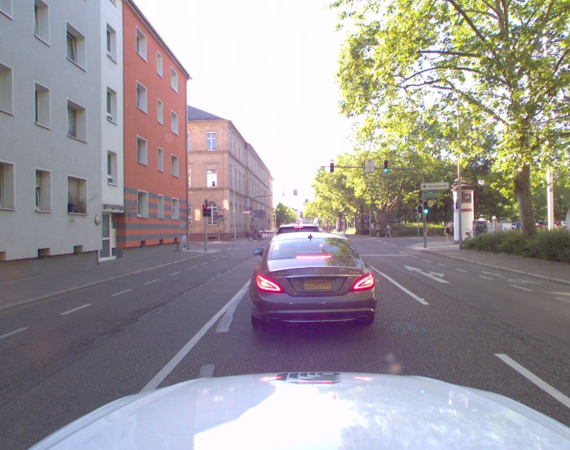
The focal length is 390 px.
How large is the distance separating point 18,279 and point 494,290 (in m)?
13.3

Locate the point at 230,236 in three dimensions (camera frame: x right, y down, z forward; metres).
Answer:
(-6.12, 1.30, 44.86)

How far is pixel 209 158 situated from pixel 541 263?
122 feet

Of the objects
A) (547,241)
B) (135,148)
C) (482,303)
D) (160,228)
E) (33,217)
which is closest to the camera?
(482,303)

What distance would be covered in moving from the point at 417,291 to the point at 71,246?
476 inches

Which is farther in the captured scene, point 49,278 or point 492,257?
point 492,257

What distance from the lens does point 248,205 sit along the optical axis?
2258 inches

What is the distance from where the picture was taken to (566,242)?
515 inches

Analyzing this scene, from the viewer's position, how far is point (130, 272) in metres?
14.4

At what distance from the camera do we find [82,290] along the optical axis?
10766 mm

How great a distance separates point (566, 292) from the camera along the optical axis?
865 cm

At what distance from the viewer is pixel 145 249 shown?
21330 millimetres

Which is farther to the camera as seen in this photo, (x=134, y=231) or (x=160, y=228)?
(x=160, y=228)

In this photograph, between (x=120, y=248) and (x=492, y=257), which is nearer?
(x=492, y=257)

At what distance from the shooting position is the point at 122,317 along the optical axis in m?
7.26

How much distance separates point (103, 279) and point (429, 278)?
985 cm

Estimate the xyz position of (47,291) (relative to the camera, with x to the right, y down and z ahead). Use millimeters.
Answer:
(-5979, 1665, 10224)

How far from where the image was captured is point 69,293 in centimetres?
1047

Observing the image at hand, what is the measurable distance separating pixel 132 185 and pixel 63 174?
17.8 ft

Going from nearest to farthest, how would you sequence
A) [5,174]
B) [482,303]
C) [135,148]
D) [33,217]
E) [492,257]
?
[482,303], [5,174], [33,217], [492,257], [135,148]

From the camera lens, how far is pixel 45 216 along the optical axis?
13076mm

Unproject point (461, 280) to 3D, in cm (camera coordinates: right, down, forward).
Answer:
(495, 152, 1074)

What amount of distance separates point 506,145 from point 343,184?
49.1 m
